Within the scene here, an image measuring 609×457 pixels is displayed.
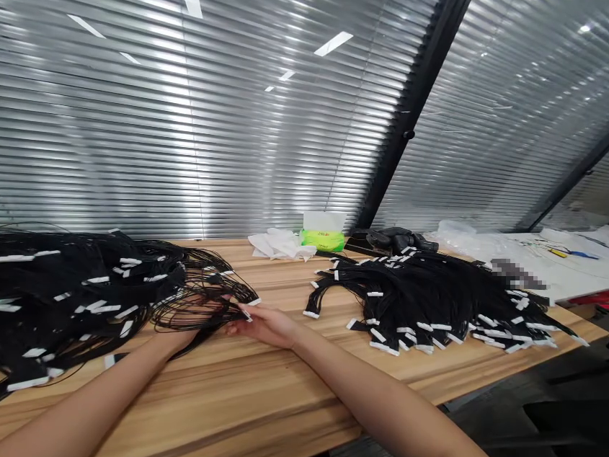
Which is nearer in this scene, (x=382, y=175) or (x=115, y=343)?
(x=115, y=343)

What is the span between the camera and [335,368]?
0.298m

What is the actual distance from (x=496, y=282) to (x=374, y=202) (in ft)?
1.455

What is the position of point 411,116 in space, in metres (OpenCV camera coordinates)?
(0.291, -0.401, 0.620)

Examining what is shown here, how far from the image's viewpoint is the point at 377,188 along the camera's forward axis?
2.429 feet

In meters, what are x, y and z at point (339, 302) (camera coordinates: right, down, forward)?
(0.073, 0.207, 0.467)

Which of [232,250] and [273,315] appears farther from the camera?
[232,250]

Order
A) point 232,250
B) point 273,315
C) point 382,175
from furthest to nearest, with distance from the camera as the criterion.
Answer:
point 382,175
point 232,250
point 273,315

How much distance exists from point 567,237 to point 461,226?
0.787 m

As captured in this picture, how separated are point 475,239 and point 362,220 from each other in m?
0.450

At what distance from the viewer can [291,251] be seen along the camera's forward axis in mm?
607

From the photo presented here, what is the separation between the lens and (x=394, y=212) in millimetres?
1174

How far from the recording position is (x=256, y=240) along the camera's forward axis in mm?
626

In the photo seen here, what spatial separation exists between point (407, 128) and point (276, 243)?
1.833 feet

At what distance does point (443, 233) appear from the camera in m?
0.880

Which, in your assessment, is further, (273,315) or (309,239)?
(309,239)

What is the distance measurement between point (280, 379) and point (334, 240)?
0.464 m

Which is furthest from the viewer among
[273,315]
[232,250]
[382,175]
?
[382,175]

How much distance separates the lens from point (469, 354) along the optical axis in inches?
15.21

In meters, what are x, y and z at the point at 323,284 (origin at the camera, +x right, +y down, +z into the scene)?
(0.043, 0.173, 0.519)

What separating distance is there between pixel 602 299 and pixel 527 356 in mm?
1959

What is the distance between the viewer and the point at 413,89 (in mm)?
584

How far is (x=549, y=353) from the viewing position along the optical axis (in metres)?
0.409
